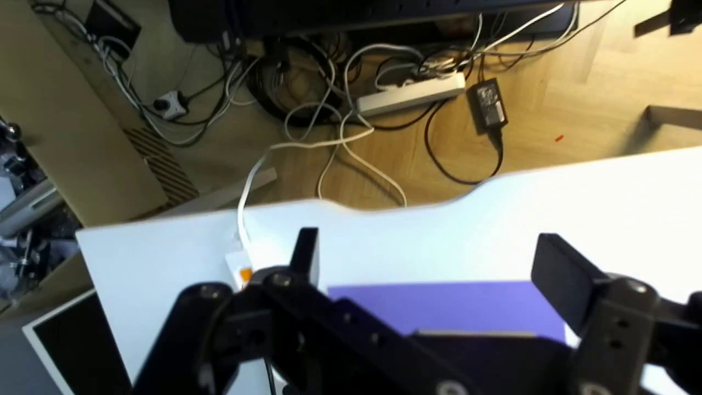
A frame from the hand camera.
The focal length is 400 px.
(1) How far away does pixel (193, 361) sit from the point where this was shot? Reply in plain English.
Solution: It's 84 millimetres away.
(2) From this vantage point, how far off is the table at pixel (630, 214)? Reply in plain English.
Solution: Approximately 486 millimetres.
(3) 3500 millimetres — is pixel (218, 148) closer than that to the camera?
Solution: Yep
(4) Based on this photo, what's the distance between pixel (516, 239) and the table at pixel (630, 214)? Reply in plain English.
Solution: Estimated: 133 millimetres.
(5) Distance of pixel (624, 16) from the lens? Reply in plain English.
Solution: Looks like 1029 millimetres.
